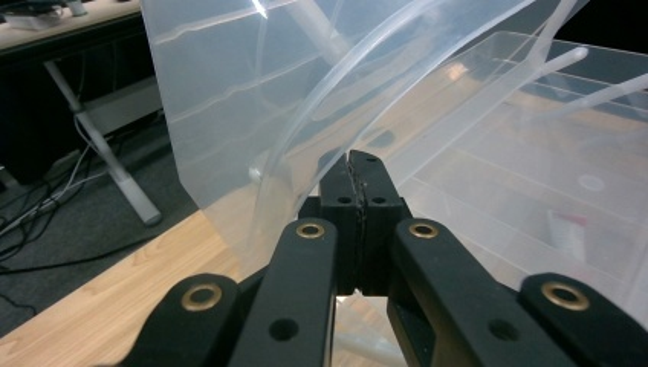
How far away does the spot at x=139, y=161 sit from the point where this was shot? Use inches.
65.2
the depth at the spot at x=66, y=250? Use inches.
49.7
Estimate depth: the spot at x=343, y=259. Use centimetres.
9.0
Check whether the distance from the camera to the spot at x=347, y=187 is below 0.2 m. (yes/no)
yes
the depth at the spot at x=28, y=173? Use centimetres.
156.6
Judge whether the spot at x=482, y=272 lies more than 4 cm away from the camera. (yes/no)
yes
